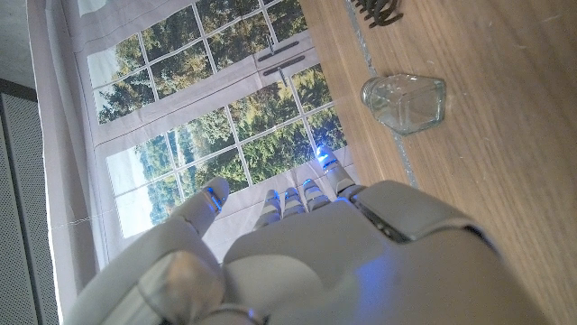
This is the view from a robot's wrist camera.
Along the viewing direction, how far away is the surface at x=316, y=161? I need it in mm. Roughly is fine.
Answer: 545 mm.
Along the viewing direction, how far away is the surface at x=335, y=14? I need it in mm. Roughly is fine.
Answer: 354 mm.
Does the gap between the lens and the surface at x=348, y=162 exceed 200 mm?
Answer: Yes.
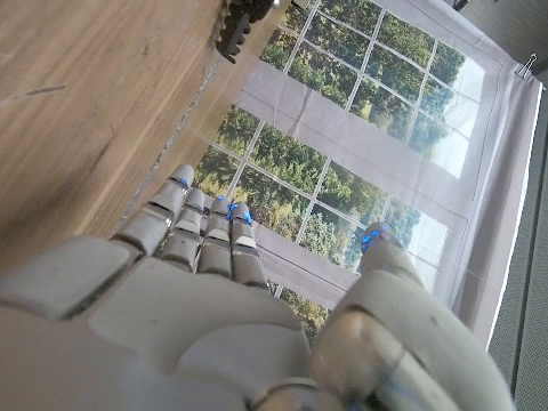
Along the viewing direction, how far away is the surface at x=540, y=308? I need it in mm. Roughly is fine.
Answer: 1167 mm.
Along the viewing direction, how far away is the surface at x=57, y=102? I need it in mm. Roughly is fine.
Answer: 123 mm.
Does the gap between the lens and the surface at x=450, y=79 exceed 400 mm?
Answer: Yes.
